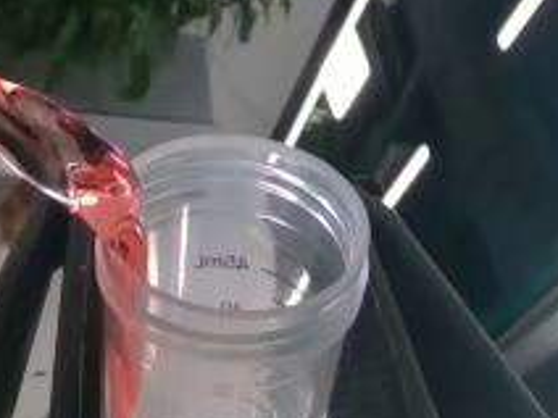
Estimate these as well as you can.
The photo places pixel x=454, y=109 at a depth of 4.75 m.
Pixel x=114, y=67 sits 3.15 m from the camera.
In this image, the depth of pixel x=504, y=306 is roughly 4.01 m.
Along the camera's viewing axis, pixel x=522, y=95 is 4.28 m out.
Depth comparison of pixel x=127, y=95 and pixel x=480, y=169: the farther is pixel x=480, y=169.
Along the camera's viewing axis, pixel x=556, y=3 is 4.13 m out.
